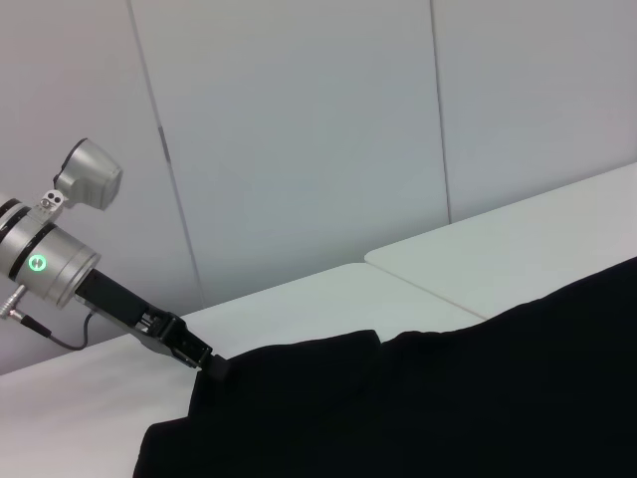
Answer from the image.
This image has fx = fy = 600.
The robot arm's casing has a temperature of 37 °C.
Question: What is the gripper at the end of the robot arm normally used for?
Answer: Grasping and holding things

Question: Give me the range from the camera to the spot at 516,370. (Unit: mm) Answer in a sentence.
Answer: Looking through the camera, the spot at 516,370 is about 506 mm away.

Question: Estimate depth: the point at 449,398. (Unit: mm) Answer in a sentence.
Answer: From where the picture was taken, the point at 449,398 is about 481 mm away.

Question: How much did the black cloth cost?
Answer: I can't tell the price of the cloth from a photo.

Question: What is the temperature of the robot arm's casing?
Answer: 37 °C

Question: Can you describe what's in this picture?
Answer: A silver and black robot arm reaches in from the left to the edge of a black cloth spread on a white tabletop, with pale panels behind it.

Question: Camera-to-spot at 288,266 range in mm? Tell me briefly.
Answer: The spot at 288,266 is at a depth of 878 mm.

